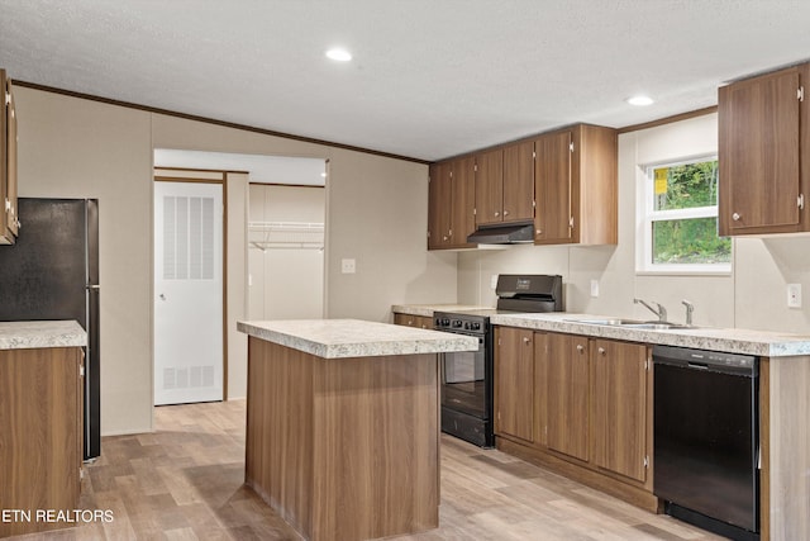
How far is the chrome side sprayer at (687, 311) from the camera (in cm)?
388.9
